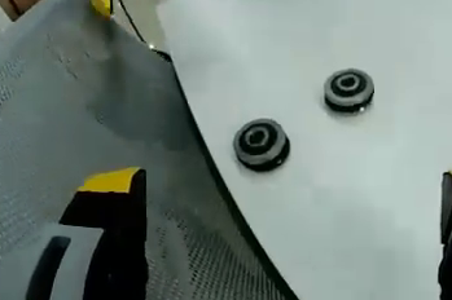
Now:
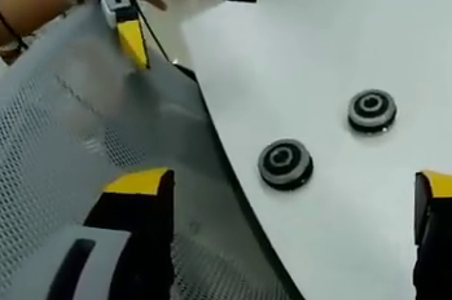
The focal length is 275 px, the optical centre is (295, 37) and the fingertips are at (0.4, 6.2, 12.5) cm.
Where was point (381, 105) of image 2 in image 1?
[358, 84]
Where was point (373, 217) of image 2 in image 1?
[354, 201]
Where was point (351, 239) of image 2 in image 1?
[332, 225]
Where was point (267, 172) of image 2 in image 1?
[243, 152]
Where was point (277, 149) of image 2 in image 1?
[253, 129]
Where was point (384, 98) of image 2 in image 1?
[361, 78]
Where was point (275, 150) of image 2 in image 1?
[250, 130]
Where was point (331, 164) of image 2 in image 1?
[308, 143]
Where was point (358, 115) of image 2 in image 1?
[334, 94]
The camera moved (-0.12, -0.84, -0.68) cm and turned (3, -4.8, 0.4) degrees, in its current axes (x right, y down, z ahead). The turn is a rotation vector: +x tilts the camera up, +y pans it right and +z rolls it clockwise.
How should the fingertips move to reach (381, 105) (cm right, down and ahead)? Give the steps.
In image 1: (358, 84)
Lens distortion: small
Without the rotation = (358, 84) rotated by (-3, 4.8, -0.4) degrees = (384, 100)
Disparity in y = 100 - 105 = -5 px, too small to triangulate
Estimated depth ≈ 21.8 cm
Right of the camera ≈ 7.3 cm
Down from the camera ≈ 5.8 cm
Offset = (right, down, depth) - fingertips = (7.3, 5.8, 21.8) - (0.4, 6.2, 12.5) = (6.9, -0.4, 9.3) cm
Between the fingers? no
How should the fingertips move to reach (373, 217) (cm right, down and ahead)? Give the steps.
In image 1: (354, 201)
Lens distortion: too large to triangulate
Estimated depth ≈ 15.6 cm
Right of the camera ≈ 5.5 cm
Down from the camera ≈ 12.7 cm
Offset = (right, down, depth) - fingertips = (5.5, 12.7, 15.6) - (0.4, 6.2, 12.5) = (5.1, 6.5, 3.1) cm
Between the fingers? no
